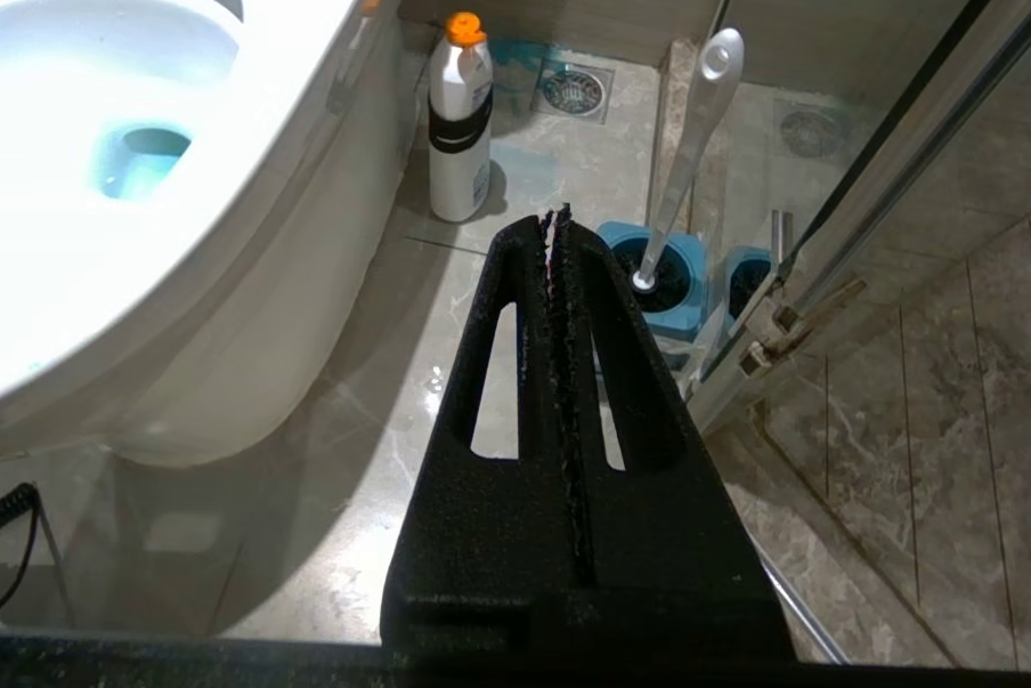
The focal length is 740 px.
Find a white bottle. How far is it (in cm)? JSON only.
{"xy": [462, 70], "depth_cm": 68.4}
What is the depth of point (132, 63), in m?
0.622
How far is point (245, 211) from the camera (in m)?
0.420
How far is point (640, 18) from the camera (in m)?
0.955
